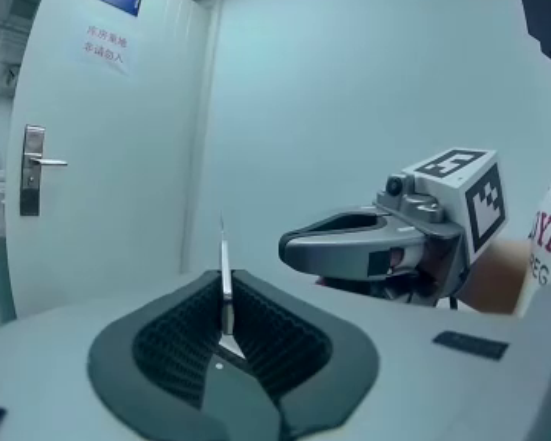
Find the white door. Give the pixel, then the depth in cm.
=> (110, 152), 78.8 cm
